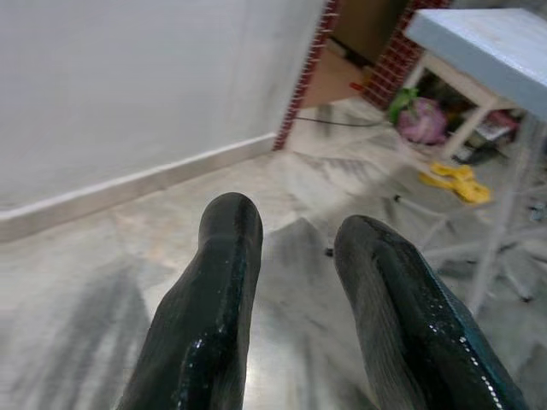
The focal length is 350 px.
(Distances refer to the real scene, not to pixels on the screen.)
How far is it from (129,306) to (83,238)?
0.23 m

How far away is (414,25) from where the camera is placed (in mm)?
598

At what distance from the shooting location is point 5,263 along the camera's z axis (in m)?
0.83

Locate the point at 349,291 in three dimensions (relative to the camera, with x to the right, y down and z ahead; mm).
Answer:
(20, 24, 94)

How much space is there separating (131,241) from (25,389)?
0.38m

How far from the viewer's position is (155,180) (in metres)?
1.05

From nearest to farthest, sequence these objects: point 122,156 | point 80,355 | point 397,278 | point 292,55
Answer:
1. point 397,278
2. point 80,355
3. point 122,156
4. point 292,55

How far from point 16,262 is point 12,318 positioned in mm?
138

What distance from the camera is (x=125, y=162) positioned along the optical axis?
3.102 ft

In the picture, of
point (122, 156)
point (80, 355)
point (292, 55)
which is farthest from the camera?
point (292, 55)

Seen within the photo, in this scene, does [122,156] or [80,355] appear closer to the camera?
[80,355]

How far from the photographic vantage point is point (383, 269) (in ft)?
0.23

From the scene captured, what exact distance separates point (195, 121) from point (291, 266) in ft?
1.70

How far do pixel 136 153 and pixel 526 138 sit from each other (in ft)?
3.08

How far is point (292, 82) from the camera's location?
1214 millimetres

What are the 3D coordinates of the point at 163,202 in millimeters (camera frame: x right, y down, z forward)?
(-347, -5, 1067)

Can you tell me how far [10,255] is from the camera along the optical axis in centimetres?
84.1

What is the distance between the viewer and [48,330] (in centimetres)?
77.0

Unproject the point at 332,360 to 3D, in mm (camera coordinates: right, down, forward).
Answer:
(146, 408, 905)

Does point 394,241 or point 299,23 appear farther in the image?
point 299,23

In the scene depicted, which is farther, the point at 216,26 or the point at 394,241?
the point at 216,26

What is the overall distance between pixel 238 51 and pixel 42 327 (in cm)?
82.8

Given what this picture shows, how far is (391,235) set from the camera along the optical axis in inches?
3.17
